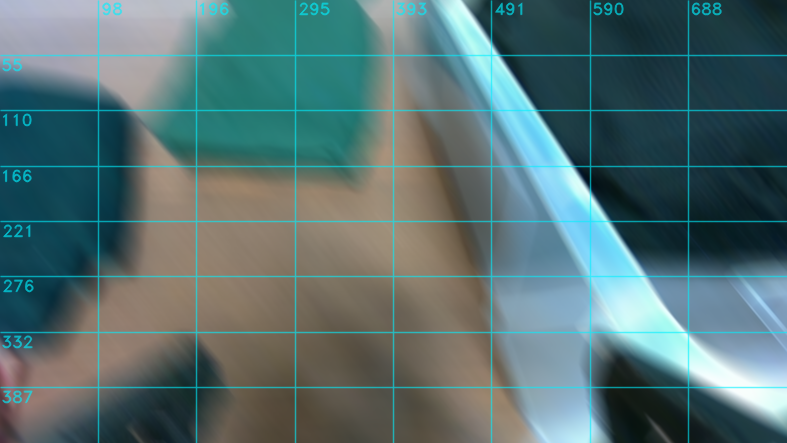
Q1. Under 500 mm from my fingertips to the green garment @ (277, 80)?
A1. Yes.

